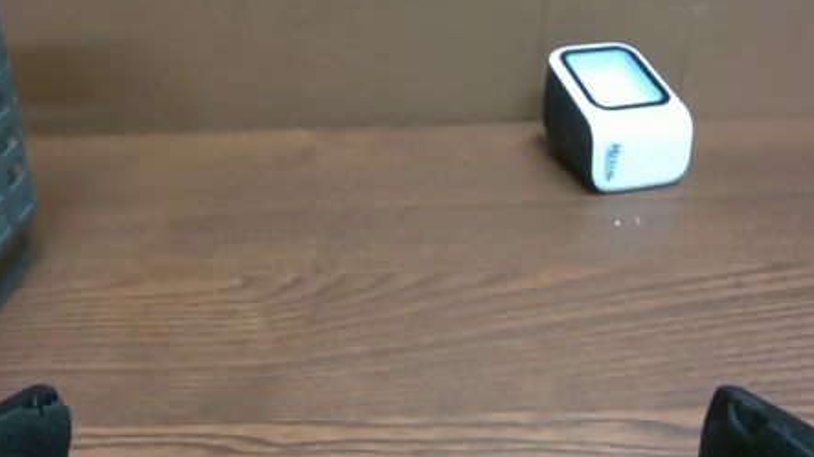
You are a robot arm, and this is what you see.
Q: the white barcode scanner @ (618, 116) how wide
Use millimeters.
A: 124 millimeters
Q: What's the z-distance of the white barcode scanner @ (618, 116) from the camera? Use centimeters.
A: 47.6 centimeters
